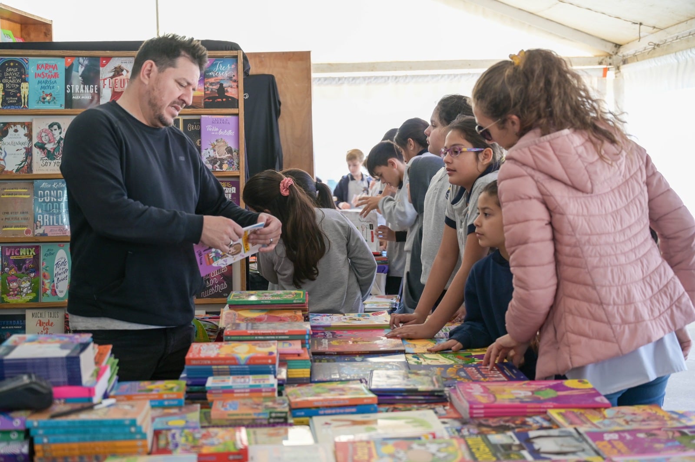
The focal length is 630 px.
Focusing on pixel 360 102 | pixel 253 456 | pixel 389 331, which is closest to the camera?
pixel 253 456

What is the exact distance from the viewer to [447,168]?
216cm

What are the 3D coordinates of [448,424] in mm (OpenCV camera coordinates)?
(218, 419, 1361)

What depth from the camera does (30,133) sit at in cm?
365

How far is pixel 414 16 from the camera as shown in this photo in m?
7.66

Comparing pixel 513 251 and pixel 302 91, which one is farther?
pixel 302 91

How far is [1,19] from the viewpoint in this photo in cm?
430

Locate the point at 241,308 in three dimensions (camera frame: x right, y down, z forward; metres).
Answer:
(-0.34, 0.25, 2.05)

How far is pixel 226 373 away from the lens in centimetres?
146

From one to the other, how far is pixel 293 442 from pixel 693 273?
1.15 metres

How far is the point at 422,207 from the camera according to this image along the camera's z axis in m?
3.11

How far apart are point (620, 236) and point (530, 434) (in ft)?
1.72

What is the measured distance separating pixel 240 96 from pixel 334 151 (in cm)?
457

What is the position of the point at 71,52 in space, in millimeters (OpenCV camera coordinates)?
(-1571, -1013, 3576)

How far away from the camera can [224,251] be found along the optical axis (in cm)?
182

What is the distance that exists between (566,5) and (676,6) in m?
1.24

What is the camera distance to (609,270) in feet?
4.75

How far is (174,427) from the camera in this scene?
1296mm

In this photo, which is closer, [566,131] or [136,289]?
[566,131]

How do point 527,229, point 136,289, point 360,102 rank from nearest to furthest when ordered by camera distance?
point 527,229, point 136,289, point 360,102

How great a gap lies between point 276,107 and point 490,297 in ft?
11.8

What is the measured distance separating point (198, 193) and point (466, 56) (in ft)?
21.1

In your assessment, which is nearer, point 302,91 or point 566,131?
point 566,131
